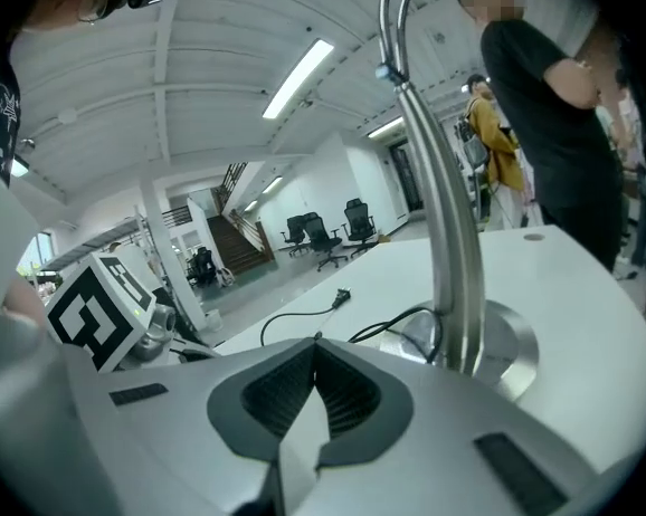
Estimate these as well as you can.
Find the distance between pixel 331,153 and the camera. Use feet. -> 12.1
Measure the straight-line distance from pixel 352,321 to pixel 331,153. Use feet. -> 14.1
What distance is pixel 202,147 from the camera at (feet)? -> 7.7
Which is more close to camera, pixel 368,267 or pixel 360,153? -> pixel 368,267
